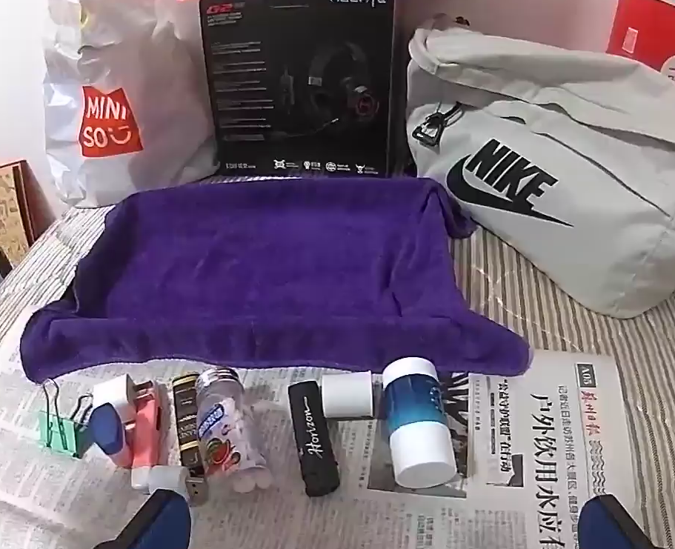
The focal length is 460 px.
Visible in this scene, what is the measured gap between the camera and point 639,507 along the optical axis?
21.5cm

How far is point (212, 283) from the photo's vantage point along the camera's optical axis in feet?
1.293

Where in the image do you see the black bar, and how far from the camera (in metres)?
(313, 439), 0.262 metres

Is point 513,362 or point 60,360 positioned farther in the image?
point 60,360

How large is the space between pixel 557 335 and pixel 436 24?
353mm

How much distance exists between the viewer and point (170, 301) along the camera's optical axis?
1.248 ft

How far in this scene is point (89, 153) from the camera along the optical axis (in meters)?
0.475

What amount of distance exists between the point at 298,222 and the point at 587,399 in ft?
1.038

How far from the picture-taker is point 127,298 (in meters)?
0.389

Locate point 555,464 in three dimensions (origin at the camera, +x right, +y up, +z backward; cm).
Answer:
(13.7, -11.6, -24.4)

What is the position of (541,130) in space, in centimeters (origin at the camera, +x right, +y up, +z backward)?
(17.3, 13.5, -36.1)

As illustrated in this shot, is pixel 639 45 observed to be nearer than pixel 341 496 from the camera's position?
No

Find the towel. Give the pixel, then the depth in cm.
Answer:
(265, 276), 39.7 cm

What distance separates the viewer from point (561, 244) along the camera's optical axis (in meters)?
0.352

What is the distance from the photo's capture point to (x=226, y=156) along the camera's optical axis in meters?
0.551

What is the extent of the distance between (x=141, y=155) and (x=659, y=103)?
1.698 ft

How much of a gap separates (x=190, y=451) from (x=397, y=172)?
0.406 m

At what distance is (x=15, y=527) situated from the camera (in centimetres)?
20.9

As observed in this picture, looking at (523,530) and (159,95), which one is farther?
(159,95)
